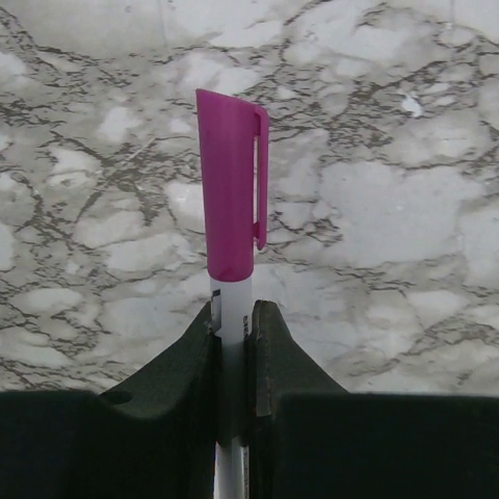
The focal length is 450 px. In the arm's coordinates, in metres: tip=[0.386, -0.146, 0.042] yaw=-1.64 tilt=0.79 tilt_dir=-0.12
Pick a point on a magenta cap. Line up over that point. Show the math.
Magenta cap: pixel (231, 199)
Going straight down, the gripper lands at: (238, 296)
Error right in the picture ~ -0.002 m
Error up in the picture ~ 0.035 m
Picture right, in the arm's axes = (cos(yaw), sin(yaw)) = (cos(-1.64), sin(-1.64)) = (-0.069, -0.998)
Picture up, in the arm's axes = (-sin(yaw), cos(yaw)) = (0.998, -0.069)
Move = error right * picture right + error up * picture up = -0.002 * (-0.069, -0.998) + 0.035 * (0.998, -0.069) = (0.035, 0.000) m
Target = tip + move = (0.386, -0.146) + (0.035, 0.000) = (0.421, -0.146) m
Distance to move = sqrt(0.035**2 + 0.000**2) = 0.035 m
Already lined up (within 0.02 m)? 0.035 >= 0.02, so no
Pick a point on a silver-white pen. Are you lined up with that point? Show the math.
Silver-white pen: pixel (236, 301)
Going straight down, the gripper lands at: (238, 296)
Error right in the picture ~ -0.002 m
Error up in the picture ~ 0.011 m
Picture right, in the arm's axes = (cos(yaw), sin(yaw)) = (cos(-1.64), sin(-1.64)) = (-0.069, -0.998)
Picture up, in the arm's axes = (-sin(yaw), cos(yaw)) = (0.998, -0.069)
Move = error right * picture right + error up * picture up = -0.002 * (-0.069, -0.998) + 0.011 * (0.998, -0.069) = (0.011, 0.001) m
Target = tip + move = (0.386, -0.146) + (0.011, 0.001) = (0.397, -0.145) m
Distance to move = sqrt(0.011**2 + 0.001**2) = 0.011 m
Lined up (within 0.02 m)? 0.011 < 0.02, so yes
